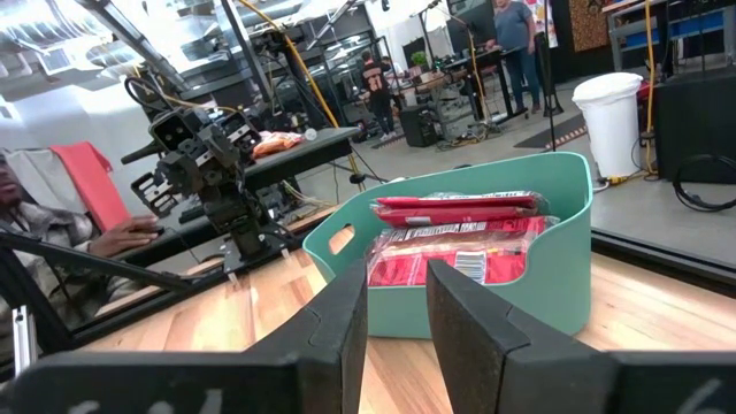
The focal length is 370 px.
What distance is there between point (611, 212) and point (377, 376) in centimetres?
212.6

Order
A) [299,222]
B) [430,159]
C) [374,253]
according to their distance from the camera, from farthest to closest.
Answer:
1. [430,159]
2. [299,222]
3. [374,253]

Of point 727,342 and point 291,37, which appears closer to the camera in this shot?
point 727,342

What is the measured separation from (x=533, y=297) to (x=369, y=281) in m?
0.15

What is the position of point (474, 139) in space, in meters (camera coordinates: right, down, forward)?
(1.294, -0.822, 4.428)

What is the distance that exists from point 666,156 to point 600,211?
0.42 meters

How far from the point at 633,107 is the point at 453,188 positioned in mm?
2341

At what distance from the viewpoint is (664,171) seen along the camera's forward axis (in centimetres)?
198.9

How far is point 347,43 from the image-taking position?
497.7cm

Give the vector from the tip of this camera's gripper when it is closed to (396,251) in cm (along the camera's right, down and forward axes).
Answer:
(2.0, 2.4, 26.8)

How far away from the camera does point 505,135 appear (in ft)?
13.68

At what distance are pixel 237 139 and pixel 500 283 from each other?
0.44 m

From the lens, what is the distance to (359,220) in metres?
0.48

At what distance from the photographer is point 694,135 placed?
181.6 centimetres

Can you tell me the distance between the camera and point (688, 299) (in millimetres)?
306

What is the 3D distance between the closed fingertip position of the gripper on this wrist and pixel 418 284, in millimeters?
235

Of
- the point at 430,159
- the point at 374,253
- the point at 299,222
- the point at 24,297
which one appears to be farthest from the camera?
the point at 430,159

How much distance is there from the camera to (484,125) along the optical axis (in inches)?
177.54

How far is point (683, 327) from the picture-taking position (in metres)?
0.29

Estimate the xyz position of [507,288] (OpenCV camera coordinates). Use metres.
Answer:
(0.109, 0.061, 0.284)

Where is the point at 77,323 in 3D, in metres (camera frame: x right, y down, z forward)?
(-0.542, 0.217, 0.694)

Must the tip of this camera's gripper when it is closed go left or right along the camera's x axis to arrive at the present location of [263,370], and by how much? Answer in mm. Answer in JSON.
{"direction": "left", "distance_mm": 20}

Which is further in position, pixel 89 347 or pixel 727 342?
pixel 89 347

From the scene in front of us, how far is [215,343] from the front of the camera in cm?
50.3

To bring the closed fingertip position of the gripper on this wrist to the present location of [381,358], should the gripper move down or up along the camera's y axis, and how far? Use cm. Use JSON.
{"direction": "down", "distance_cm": 13.2}

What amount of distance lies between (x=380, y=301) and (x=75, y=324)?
2.150 ft
